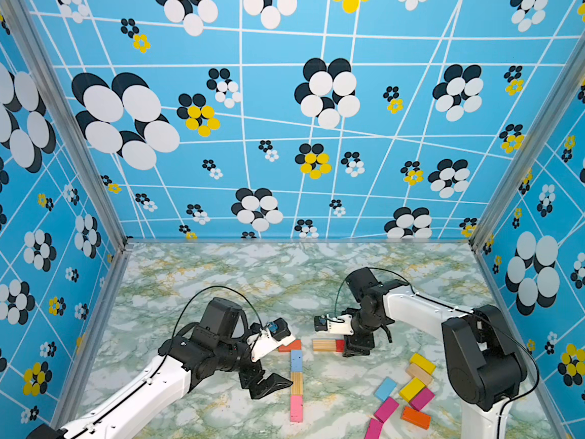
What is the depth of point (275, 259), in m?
1.179
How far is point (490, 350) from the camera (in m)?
0.582
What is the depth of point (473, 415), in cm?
57.8
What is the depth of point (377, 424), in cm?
85.1
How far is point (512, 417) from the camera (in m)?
0.867
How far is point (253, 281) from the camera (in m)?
1.125
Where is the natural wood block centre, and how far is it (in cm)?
(320, 345), 97.6 cm
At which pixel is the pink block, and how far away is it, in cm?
(296, 402), 88.5 cm
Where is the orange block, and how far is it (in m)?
(408, 413), 0.879 m
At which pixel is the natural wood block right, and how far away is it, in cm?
(413, 371), 93.3 cm
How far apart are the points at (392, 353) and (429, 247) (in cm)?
42.8
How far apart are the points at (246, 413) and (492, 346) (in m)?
0.547
